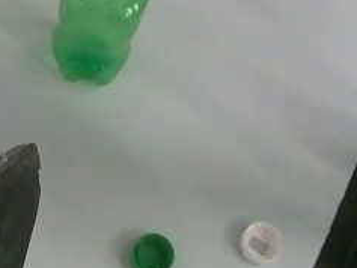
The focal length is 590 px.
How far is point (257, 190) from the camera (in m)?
0.478
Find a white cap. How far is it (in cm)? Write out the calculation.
Location: (261, 243)
Edge pixels: (260, 222), (260, 264)
Apparent size = 264 - 222 = 42 px
Real size: about 3.2 cm
Distance from the camera = focal length * real size / apparent size = 590 * 3.2 / 42 = 45.0 cm
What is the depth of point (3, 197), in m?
0.125
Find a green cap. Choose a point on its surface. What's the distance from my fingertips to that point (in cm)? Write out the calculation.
Where the fingertips would meet: at (210, 157), depth: about 14.9 cm
Green cap: at (154, 252), depth: about 41.9 cm
Forward = object depth - fingertip depth = 41.9 - 14.9 = 27.0 cm
Right of the fingertips: about -4.3 cm
Down from the fingertips: about 10.0 cm
Distance = sqrt(forward^2 + right^2 + down^2) = sqrt(27.0^2 + (-4.3)^2 + 10.0^2) = 29.1 cm
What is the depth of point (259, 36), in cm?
56.9
